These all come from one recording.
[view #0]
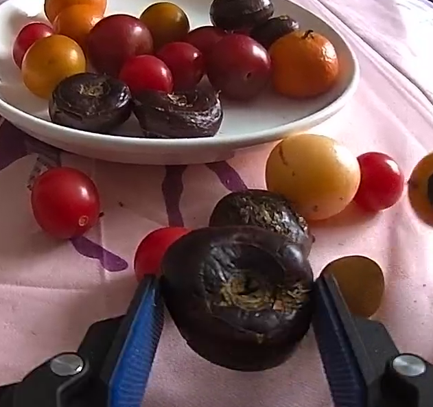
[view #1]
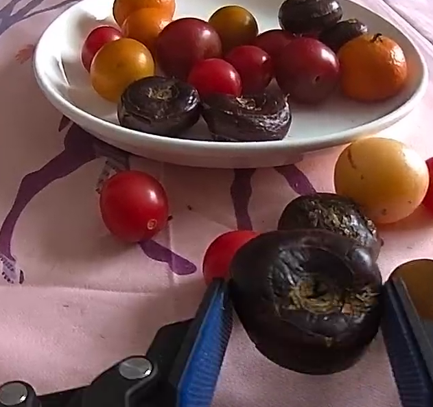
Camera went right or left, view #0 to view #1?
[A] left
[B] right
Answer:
A
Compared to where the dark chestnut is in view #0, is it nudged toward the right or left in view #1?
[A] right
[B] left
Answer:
A
